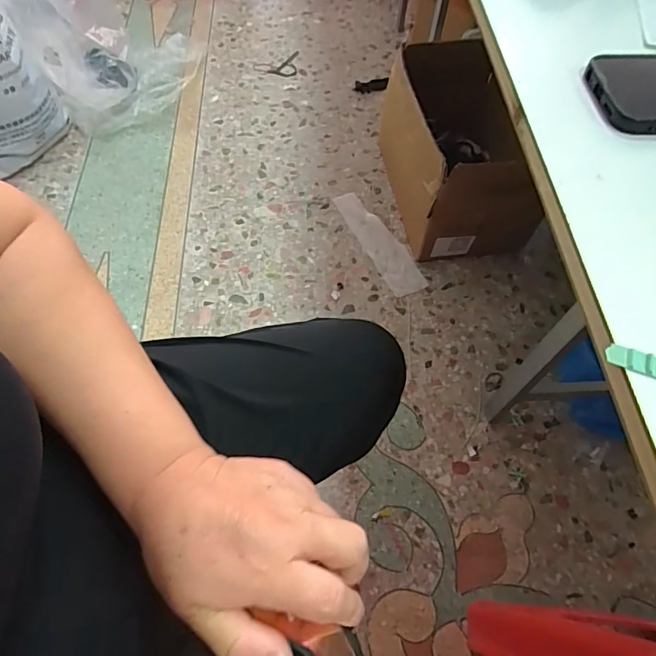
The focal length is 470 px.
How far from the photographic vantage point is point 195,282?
1167 millimetres

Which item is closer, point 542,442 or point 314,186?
point 542,442

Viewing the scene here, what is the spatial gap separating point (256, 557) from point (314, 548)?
31 mm

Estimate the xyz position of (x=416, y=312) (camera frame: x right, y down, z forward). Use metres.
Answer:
(0.216, -0.039, 1.146)

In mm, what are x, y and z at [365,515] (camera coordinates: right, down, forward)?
(72, 363, 900)

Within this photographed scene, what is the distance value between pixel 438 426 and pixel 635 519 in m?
0.410

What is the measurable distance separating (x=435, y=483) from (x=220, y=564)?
0.790 m

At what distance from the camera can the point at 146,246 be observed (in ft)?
4.040

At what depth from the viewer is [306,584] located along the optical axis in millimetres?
226

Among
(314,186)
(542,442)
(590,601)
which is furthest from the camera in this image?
(314,186)

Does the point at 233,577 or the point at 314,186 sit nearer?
the point at 233,577

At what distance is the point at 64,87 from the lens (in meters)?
1.399

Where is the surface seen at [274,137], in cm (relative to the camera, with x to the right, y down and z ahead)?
(-16.7, -59.0, 144.9)

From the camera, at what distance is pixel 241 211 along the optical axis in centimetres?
129.7

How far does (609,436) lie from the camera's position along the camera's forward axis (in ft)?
3.256

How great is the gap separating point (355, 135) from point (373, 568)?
1.220 metres

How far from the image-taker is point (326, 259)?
4.022 ft

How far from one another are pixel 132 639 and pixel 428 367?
0.886 m

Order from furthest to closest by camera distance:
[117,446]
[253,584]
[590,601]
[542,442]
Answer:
[542,442], [590,601], [117,446], [253,584]

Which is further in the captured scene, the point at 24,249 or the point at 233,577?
the point at 24,249

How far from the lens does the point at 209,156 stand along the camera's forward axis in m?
1.404

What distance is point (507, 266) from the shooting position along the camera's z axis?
122.1 centimetres

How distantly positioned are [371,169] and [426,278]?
0.416 metres
